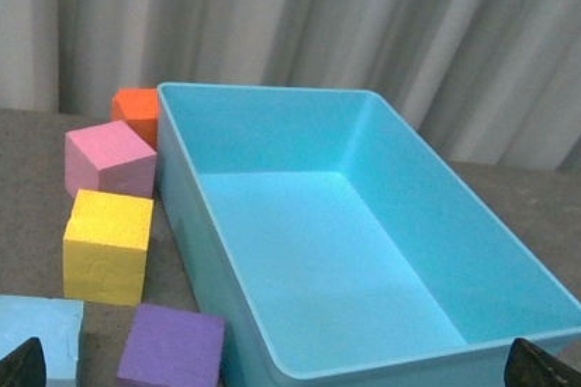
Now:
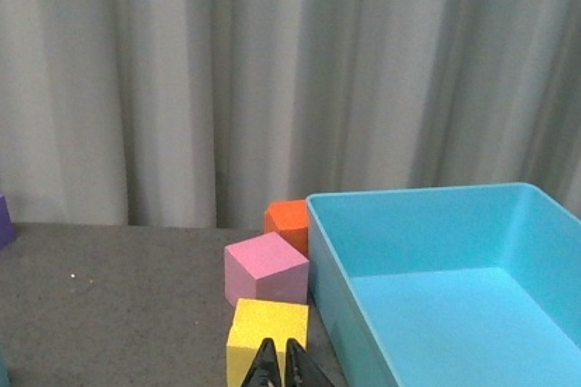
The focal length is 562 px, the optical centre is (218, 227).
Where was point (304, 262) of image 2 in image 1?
[152, 154]
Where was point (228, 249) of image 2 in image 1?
[70, 136]
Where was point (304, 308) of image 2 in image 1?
[149, 203]
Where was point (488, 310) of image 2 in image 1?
[325, 211]
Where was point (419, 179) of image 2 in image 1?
[272, 81]
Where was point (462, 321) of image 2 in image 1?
[301, 221]
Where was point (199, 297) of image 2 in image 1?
[35, 187]
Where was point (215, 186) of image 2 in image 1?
[58, 66]
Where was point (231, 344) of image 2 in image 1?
[69, 237]
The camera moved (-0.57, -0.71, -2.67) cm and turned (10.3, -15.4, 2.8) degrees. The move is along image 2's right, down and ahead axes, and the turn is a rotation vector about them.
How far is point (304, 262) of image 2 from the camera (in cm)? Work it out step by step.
In image 1: (152, 154)
Lens distortion: small
Corrected for the turn = (152, 154) rotated by (-10.3, 15.4, -2.8) degrees = (303, 256)
Shift in y = 256 − 262 = -6 px, too small to triangulate
Estimated depth ≈ 51.1 cm
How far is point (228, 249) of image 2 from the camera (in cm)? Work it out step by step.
In image 1: (70, 136)
Lens distortion: small
Corrected for the turn = (70, 136) rotated by (-10.3, 15.4, -2.8) degrees = (224, 243)
Shift in y = 243 − 249 = -6 px, too small to triangulate
Estimated depth ≈ 52.9 cm
